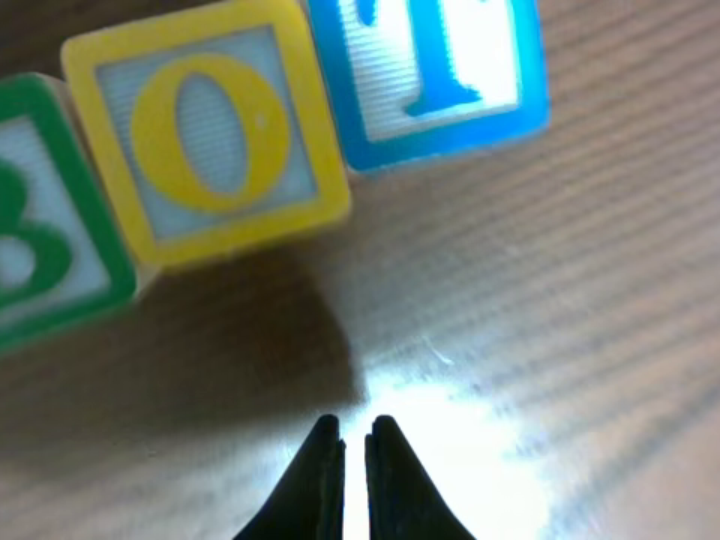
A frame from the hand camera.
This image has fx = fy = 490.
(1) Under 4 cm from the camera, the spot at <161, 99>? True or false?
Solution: false
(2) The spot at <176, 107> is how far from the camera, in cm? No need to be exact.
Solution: 6
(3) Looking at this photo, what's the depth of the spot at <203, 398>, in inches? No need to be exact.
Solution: 4
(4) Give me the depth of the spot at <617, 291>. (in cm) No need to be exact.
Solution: 11
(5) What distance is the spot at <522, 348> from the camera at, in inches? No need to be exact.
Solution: 4
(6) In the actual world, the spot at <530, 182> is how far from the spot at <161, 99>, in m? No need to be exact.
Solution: 0.07
